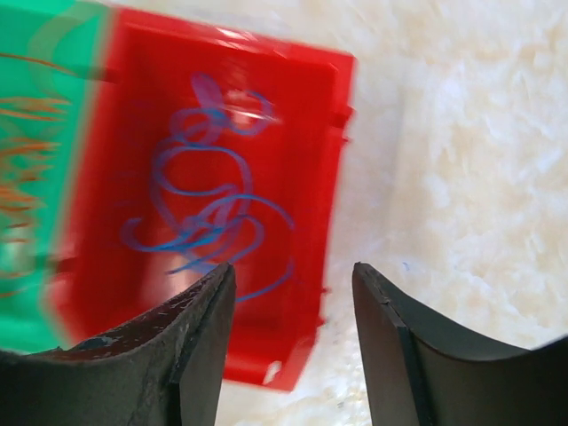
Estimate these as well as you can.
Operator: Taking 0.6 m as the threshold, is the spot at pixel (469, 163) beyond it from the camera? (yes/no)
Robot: No
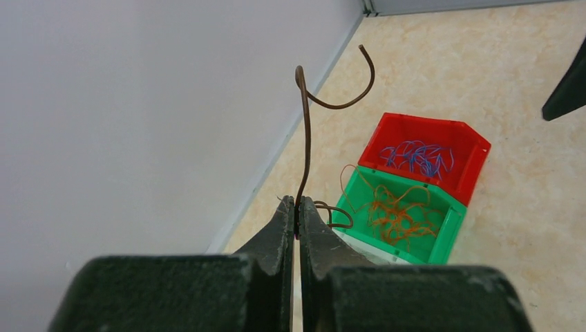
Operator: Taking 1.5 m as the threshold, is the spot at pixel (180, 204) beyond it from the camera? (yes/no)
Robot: No
